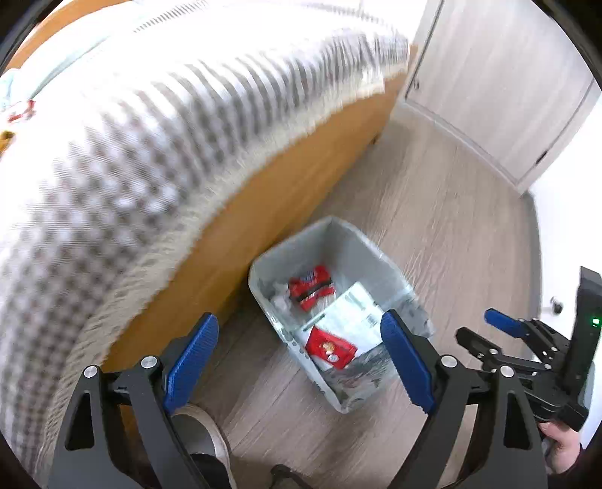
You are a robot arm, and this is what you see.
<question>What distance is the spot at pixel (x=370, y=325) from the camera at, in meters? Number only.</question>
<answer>0.412</answer>
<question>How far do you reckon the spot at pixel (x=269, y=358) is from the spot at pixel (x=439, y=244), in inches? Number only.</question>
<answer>22.5</answer>
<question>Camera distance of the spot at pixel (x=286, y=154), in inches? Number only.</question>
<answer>8.2</answer>
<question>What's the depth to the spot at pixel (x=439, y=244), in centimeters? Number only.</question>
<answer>61.1</answer>
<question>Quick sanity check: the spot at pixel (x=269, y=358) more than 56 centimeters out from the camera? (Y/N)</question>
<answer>N</answer>
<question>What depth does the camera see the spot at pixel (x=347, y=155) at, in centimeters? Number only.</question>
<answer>47.2</answer>
